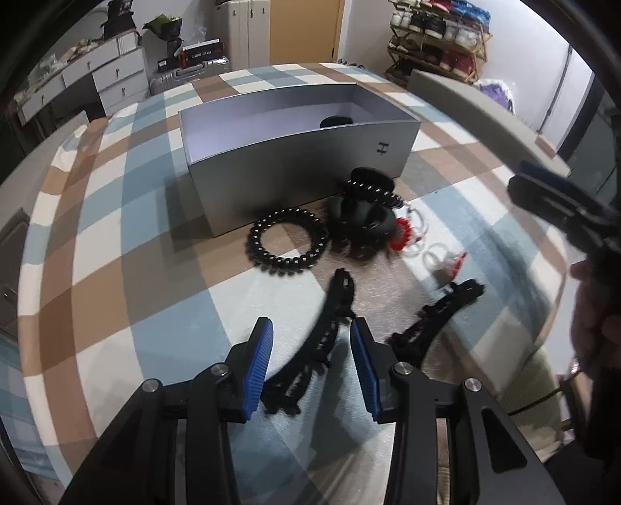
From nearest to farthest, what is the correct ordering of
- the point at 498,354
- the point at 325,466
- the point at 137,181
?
the point at 325,466, the point at 498,354, the point at 137,181

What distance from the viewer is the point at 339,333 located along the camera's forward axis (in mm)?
133

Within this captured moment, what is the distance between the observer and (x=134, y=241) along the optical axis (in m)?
0.15

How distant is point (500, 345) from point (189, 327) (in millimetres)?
219

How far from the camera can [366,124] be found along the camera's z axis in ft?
0.46

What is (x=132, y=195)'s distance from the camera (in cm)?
17.9

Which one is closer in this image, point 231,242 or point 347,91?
point 231,242

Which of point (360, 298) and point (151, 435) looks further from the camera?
point (360, 298)

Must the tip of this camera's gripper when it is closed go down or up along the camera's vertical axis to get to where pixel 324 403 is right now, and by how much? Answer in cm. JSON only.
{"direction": "down", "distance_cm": 3.9}

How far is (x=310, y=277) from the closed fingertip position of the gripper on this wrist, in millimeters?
34

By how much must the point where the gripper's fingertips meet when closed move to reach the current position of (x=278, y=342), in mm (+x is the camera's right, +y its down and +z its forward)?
(-18, 8, -2)

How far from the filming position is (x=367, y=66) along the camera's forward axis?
1.57 meters

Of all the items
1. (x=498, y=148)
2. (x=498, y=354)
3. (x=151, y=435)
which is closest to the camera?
(x=151, y=435)

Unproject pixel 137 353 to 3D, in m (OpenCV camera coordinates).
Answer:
(-0.109, 0.056, 0.114)

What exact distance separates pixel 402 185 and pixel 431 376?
0.17 metres

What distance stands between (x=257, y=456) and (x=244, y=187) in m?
0.15

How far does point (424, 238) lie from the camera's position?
0.571 ft

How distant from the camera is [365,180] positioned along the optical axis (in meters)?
0.15

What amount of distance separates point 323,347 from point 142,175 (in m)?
0.24

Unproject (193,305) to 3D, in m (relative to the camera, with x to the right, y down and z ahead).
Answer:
(-0.073, 0.025, 0.134)

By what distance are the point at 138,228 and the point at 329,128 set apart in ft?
0.55

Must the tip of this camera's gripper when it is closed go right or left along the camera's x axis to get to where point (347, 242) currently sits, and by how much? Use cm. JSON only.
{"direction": "right", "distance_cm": 2.6}

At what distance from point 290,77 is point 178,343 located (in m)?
0.48

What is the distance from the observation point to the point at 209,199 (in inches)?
5.10

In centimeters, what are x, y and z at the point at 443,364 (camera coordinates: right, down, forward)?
(8.4, 6.3, 12.5)

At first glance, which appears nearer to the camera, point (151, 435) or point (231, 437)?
point (151, 435)

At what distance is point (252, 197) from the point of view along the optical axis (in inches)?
5.85
